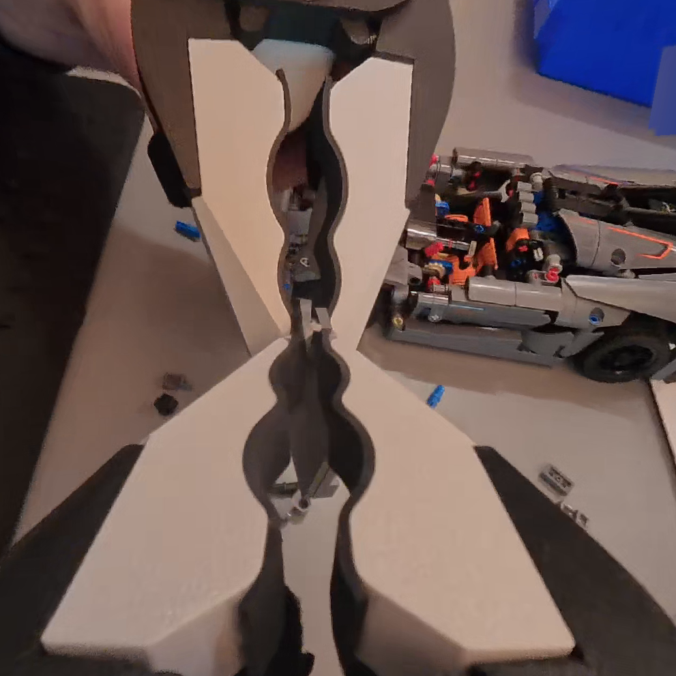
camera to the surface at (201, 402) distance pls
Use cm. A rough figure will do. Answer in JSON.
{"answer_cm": 10}
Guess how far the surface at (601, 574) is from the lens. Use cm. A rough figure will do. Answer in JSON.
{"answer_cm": 7}
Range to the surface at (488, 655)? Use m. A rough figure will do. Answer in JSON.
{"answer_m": 0.06}
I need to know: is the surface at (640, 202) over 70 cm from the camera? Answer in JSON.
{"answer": false}
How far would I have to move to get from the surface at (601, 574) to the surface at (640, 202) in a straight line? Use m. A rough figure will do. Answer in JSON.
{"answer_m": 0.30}
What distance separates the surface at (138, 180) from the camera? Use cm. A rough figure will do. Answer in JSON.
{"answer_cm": 35}
